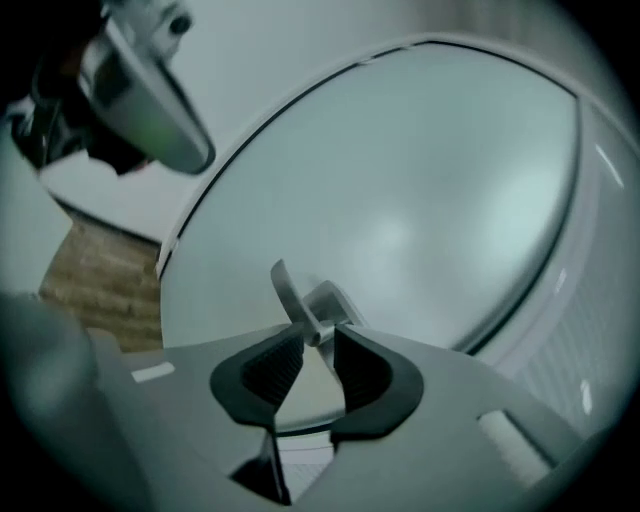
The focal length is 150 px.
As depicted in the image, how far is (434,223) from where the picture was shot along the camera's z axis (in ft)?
0.55

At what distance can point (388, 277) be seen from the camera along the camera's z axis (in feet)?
0.58

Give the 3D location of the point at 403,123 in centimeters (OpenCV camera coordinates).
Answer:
(16.7, -26.5, 22.7)

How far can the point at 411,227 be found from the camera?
0.18m

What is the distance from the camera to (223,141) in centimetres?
51.5

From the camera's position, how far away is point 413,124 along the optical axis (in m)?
0.22

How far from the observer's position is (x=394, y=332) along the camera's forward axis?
0.518 feet

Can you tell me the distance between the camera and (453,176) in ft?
0.56

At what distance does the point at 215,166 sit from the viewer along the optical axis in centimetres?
56.0

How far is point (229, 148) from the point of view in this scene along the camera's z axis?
21.07 inches
